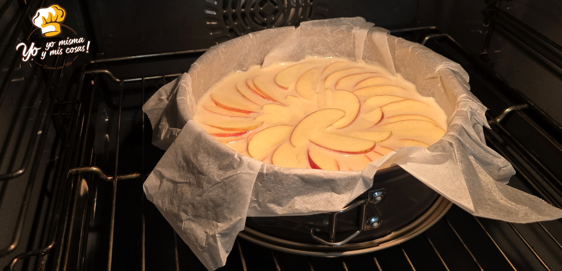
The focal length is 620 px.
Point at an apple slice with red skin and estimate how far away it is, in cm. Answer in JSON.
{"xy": [343, 143], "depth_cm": 54.9}
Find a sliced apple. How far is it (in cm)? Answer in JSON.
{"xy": [414, 130], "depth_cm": 58.2}
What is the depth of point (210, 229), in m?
0.472
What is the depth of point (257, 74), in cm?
68.8
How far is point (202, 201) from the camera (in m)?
0.474
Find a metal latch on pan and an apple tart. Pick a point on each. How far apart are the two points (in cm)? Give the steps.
Metal latch on pan: at (363, 216), depth ≈ 48.5 cm
Apple tart: at (319, 114), depth ≈ 59.1 cm
Offset in the image plane ≈ 8.8 cm
Depth offset = 59.1 - 48.5 = 10.6 cm
Total distance = √(offset in the image plane² + depth offset²) = √(8.8² + 10.6²) = 13.8 cm
